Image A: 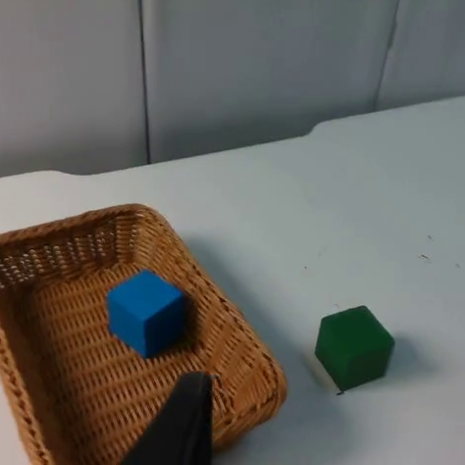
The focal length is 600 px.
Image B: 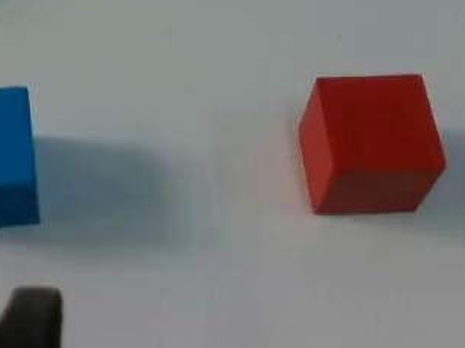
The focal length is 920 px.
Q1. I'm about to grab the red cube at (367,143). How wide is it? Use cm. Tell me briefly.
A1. My estimate is 6.9 centimetres.

